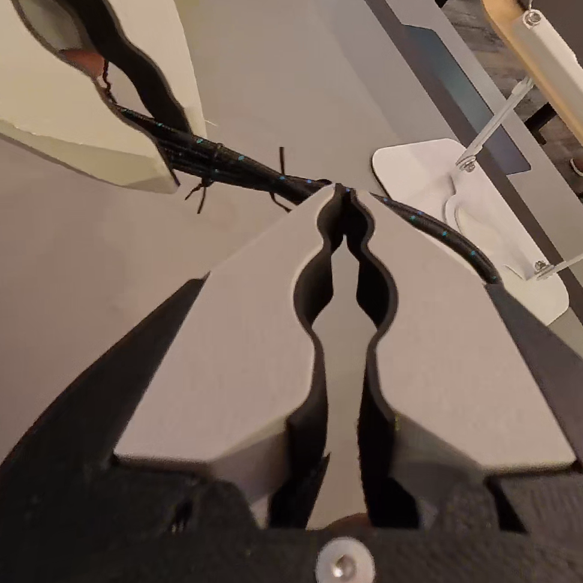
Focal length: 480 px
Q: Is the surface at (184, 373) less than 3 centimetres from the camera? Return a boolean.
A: false
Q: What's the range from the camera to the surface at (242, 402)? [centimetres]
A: 7.5 centimetres or so.
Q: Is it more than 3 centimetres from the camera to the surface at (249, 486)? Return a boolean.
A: true
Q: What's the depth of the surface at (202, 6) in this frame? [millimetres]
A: 439 millimetres or so.
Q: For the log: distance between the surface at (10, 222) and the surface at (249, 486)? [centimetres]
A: approx 26.5 centimetres
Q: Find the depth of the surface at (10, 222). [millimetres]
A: Roughly 283 millimetres.
